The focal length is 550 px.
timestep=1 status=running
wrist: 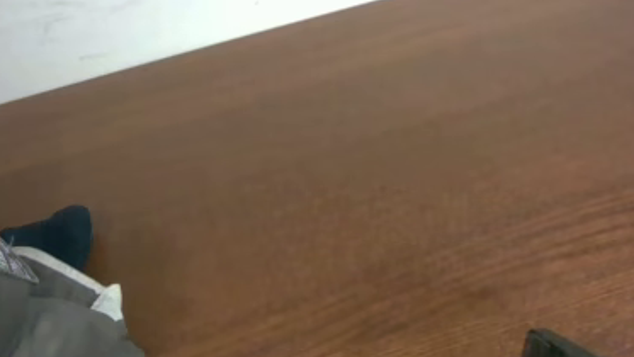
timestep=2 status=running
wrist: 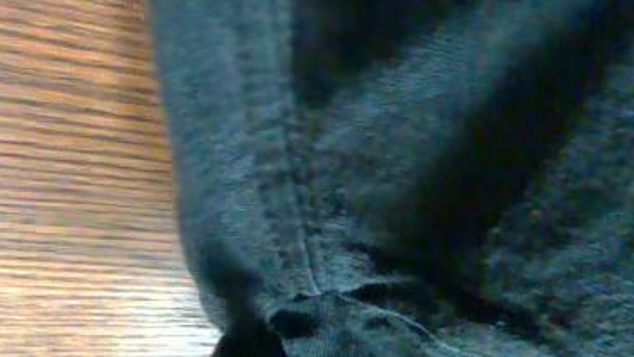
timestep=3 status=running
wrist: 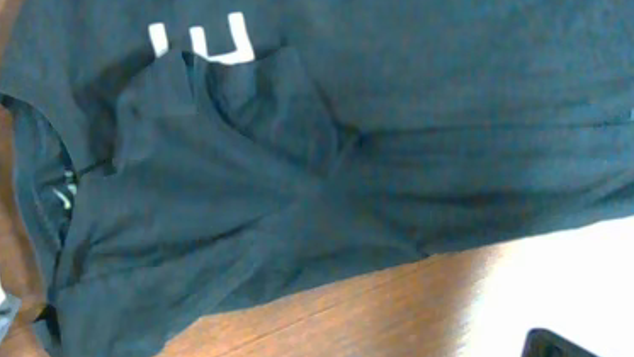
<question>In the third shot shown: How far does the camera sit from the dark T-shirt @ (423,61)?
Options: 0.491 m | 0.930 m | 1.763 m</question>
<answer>0.491 m</answer>
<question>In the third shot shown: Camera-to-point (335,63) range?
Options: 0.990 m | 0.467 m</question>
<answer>0.467 m</answer>
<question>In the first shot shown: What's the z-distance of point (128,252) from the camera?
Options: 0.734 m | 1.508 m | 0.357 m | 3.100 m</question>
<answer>0.357 m</answer>
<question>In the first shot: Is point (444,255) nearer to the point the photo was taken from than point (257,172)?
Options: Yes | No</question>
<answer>Yes</answer>
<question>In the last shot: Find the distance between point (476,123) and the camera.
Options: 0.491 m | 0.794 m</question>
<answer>0.491 m</answer>
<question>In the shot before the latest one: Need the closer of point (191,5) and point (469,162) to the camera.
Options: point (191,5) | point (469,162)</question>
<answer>point (191,5)</answer>
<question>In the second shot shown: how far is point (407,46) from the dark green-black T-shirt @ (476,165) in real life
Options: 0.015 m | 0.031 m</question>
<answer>0.031 m</answer>
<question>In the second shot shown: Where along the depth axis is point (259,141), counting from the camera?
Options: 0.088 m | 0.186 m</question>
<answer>0.088 m</answer>
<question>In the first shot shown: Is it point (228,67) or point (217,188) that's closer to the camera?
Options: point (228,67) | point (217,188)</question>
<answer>point (217,188)</answer>
